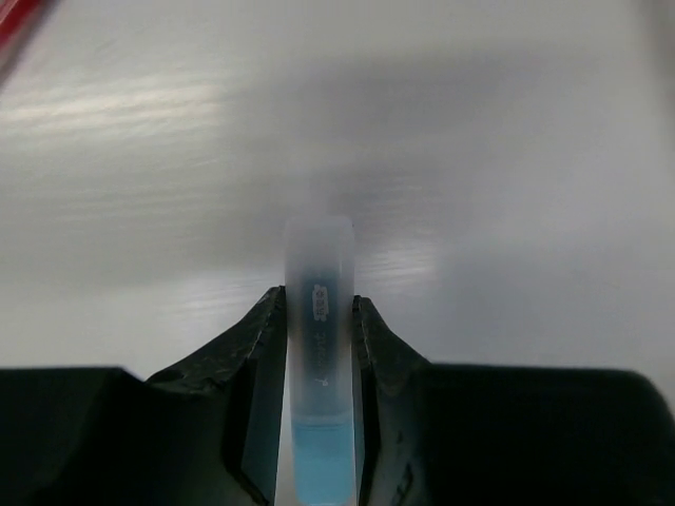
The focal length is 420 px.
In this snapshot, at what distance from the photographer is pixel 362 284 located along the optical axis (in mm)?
195

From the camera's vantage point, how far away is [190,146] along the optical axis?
6.36 inches

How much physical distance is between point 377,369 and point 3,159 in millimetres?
160

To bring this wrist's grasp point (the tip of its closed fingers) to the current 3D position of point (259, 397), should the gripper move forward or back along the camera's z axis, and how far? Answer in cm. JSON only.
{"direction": "back", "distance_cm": 6.0}

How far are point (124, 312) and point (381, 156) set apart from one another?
0.424 feet

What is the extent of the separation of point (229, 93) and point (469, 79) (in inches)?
3.90

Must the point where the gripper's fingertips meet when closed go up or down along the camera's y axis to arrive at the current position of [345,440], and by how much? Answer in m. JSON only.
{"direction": "down", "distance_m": 0.052}

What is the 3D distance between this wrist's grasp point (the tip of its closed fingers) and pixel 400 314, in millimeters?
67

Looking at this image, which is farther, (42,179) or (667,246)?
(667,246)

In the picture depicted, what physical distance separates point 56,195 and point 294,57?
0.349ft

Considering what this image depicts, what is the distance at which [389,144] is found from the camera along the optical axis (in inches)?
6.92

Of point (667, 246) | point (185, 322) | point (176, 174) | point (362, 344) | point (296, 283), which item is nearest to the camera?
point (362, 344)

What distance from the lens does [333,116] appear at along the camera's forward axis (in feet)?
0.551

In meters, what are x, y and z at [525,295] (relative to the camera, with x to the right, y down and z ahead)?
(0.098, 0.020, 0.214)

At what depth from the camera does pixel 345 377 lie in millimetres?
149

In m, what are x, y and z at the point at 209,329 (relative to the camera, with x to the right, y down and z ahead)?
(-0.058, 0.033, 0.188)

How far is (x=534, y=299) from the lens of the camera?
216 millimetres

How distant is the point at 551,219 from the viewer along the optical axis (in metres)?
0.202

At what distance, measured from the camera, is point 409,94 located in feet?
0.560

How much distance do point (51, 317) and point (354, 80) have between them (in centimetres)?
16.0

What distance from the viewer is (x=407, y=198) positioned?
0.185 m

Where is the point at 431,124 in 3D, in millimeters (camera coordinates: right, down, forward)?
(40, -56, 176)

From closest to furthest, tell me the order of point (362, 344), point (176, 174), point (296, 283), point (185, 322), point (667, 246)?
point (362, 344) < point (296, 283) < point (176, 174) < point (185, 322) < point (667, 246)

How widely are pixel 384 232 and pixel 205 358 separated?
0.389 ft

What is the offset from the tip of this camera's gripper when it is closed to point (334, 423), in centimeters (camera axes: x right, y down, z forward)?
(0.5, 4.5, 0.3)

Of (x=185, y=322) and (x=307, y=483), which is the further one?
(x=185, y=322)

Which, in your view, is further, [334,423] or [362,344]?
[334,423]
